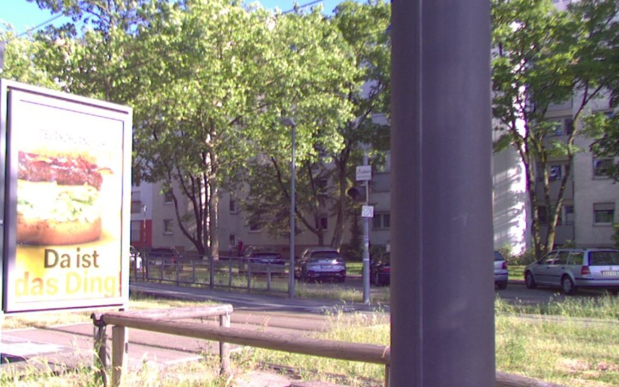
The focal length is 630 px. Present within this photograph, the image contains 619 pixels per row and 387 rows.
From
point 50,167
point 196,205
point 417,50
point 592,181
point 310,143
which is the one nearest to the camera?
point 417,50

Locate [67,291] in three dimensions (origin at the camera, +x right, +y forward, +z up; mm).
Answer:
(-2188, 5407, -858)

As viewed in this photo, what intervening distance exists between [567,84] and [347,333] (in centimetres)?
3215

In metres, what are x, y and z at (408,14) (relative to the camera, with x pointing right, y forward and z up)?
(0.31, 2.18, 0.57)

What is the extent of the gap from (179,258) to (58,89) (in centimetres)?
1383

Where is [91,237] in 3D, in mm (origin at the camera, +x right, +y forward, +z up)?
(-2046, 5664, -403)

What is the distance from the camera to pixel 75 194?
554cm

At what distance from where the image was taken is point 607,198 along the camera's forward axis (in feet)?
134

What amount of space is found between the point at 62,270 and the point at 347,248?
40.8 metres

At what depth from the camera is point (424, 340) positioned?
8.76 m

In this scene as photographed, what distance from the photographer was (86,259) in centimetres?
554

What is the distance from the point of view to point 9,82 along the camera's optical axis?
5.12 meters

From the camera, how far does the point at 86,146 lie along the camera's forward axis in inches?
224

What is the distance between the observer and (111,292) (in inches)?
229

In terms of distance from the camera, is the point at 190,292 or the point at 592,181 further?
the point at 592,181

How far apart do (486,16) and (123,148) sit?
15.3ft

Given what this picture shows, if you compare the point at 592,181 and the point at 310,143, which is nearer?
the point at 310,143

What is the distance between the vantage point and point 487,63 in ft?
6.57

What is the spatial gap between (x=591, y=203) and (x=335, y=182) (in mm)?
15844

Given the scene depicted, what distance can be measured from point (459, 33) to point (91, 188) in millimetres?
4449

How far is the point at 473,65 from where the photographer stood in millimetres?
2018

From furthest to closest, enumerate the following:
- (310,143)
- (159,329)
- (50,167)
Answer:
1. (310,143)
2. (159,329)
3. (50,167)
